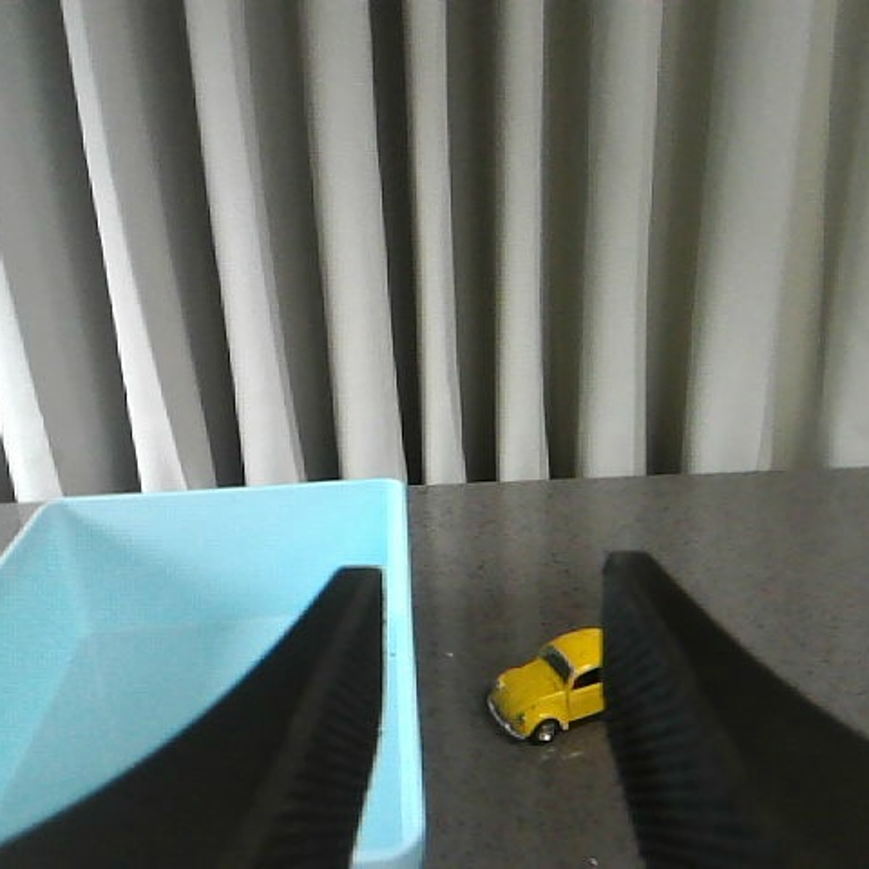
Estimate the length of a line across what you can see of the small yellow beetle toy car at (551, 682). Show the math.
True span ≈ 4.4 cm
Edges: (537, 657), (575, 721)
Span in pixels = √((575 − 537)² + (721 − 657)²) = 74 px
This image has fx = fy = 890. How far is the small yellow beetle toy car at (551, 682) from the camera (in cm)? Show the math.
Distance = focal length × true span ÷ span in pixels = 890 × 4.4 ÷ 74 = 52.9 cm
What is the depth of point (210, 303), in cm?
82.6
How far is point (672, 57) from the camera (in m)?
0.748
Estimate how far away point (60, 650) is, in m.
0.581
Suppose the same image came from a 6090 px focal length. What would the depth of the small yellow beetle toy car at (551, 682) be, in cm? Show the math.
Distance = focal length × true span ÷ span in pixels = 6090 × 4.4 ÷ 74 = 362.1 cm
